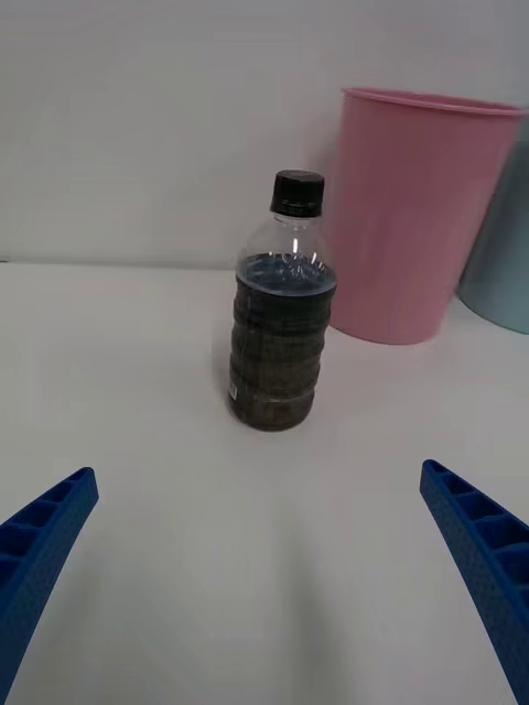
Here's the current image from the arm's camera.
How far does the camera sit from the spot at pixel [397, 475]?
30.1 centimeters
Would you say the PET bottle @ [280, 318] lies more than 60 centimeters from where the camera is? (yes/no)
no
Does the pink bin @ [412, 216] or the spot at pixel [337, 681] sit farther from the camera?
the pink bin @ [412, 216]
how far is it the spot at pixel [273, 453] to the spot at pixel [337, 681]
14.2 centimeters
